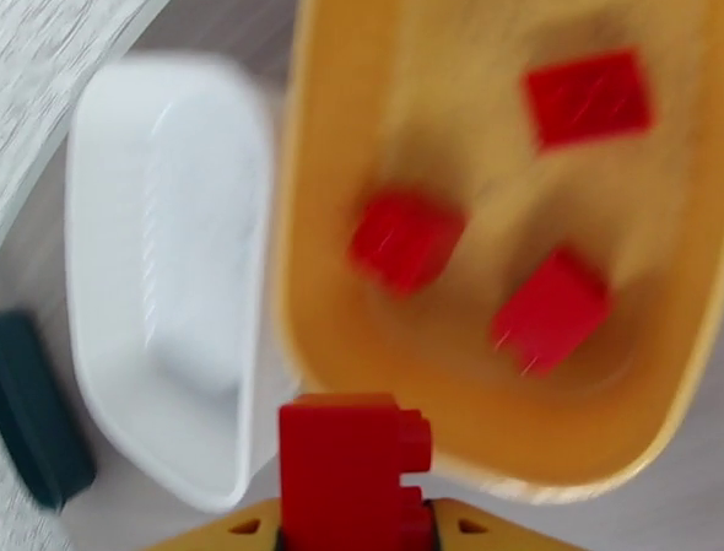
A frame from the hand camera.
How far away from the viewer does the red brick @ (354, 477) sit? Approx. 76 millimetres
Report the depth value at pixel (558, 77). Approx. 173 millimetres
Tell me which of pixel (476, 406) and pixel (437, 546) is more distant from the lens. Pixel (476, 406)
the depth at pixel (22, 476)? Approx. 512 millimetres
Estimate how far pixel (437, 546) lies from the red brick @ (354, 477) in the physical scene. Approx. 17 millimetres
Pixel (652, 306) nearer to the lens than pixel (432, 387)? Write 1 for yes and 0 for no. 1
